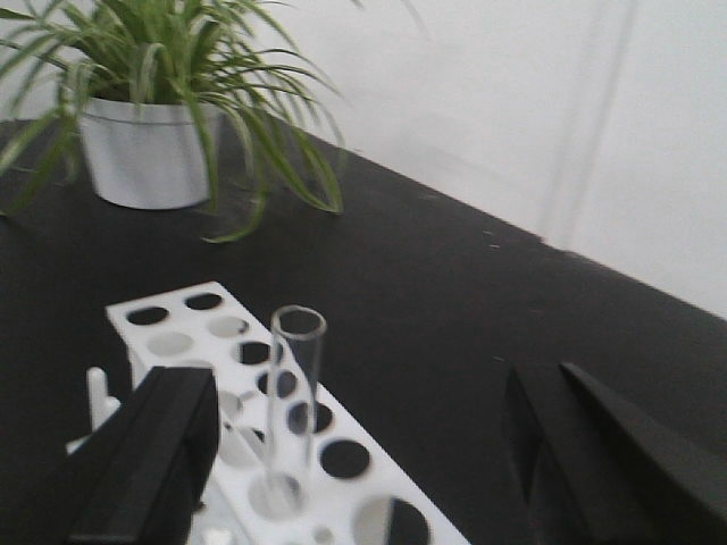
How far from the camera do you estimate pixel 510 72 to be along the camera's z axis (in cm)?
74.3

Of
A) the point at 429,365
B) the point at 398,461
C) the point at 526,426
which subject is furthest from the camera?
the point at 429,365

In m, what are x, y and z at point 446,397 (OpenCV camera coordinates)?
(0.066, 0.114, 0.446)

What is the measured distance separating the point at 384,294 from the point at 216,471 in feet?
1.154

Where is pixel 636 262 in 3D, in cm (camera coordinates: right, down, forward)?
(32.7, 1.0, 67.8)

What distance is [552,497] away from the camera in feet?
0.284

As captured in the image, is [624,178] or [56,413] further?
[624,178]

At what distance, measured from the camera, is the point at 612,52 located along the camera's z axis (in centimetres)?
64.0

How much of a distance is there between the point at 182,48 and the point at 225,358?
42.0 centimetres

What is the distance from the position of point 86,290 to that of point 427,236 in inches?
15.66

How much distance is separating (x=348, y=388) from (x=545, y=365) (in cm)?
18.5

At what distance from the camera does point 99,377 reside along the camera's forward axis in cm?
32.0

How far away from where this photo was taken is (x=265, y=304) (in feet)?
1.748

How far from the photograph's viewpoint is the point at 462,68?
2.618 feet

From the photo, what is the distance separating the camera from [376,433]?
15.85 inches

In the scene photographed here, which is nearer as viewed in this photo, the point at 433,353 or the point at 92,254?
the point at 433,353

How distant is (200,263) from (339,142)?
516mm

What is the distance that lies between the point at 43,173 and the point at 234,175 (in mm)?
274

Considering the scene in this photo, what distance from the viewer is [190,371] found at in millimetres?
105

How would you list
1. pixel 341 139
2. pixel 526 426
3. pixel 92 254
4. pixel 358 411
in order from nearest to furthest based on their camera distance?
1. pixel 526 426
2. pixel 358 411
3. pixel 92 254
4. pixel 341 139

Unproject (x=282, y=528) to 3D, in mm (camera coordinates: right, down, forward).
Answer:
(-32, 107, 221)

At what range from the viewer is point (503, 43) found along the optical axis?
742 mm
